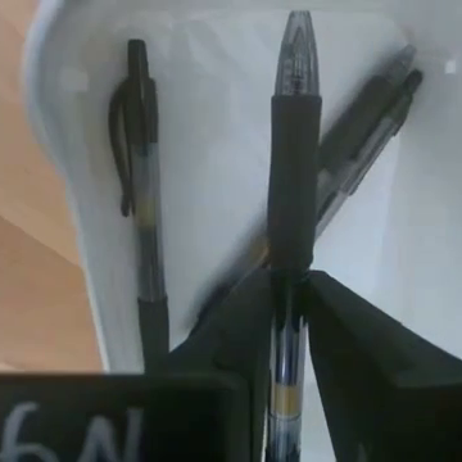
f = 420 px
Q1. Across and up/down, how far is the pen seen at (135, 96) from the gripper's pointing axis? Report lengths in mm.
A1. It's 46 millimetres left and 49 millimetres up in the gripper's frame.

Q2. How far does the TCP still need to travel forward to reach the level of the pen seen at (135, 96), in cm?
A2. 4.0 centimetres more.

